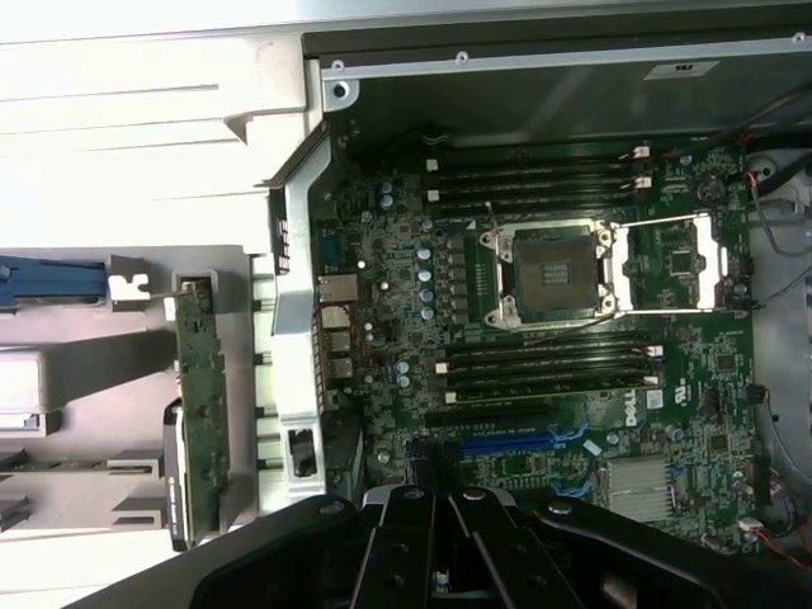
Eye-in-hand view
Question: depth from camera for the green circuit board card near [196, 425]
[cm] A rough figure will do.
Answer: 30

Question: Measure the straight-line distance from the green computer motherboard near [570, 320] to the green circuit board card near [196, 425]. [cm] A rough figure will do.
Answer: 26

